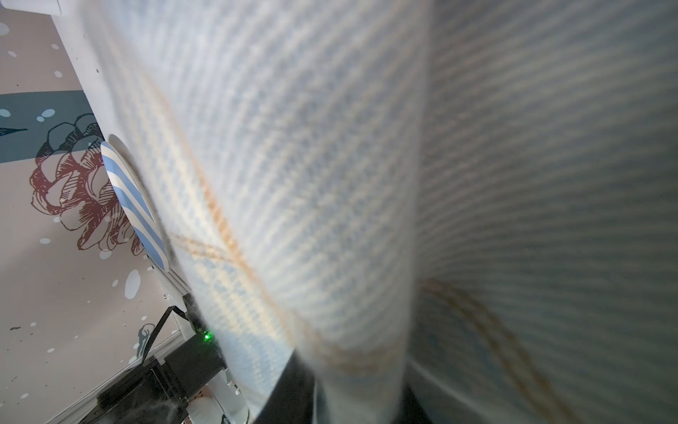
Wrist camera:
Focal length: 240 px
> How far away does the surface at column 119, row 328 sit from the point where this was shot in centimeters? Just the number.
52.9
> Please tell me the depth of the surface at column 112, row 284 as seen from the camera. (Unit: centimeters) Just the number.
49.3
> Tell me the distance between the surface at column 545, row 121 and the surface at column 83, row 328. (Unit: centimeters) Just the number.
74.0
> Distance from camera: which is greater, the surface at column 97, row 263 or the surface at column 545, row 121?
surface at column 97, row 263
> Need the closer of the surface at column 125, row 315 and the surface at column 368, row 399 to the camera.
surface at column 368, row 399
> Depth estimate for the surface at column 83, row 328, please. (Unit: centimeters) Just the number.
47.6
